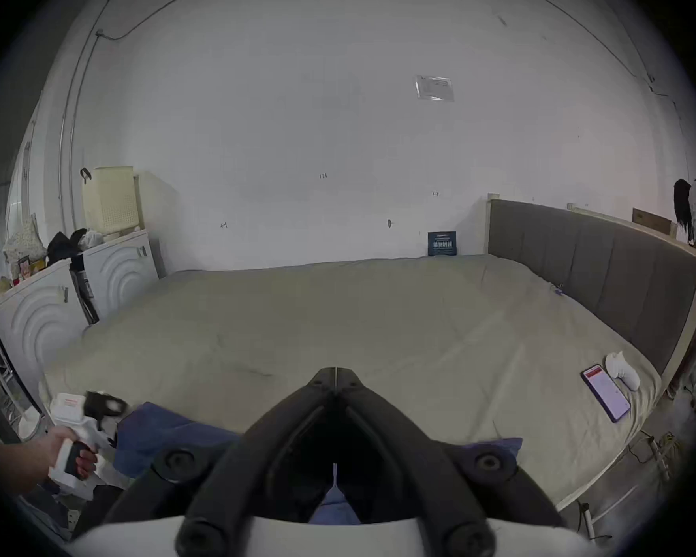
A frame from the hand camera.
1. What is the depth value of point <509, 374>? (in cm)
36.0 cm.
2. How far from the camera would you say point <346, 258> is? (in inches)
49.5 in.
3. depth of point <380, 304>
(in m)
0.704 m.
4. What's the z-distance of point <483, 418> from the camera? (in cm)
29.0 cm.
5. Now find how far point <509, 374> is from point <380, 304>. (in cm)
43.0 cm.
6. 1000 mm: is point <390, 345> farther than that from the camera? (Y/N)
N.
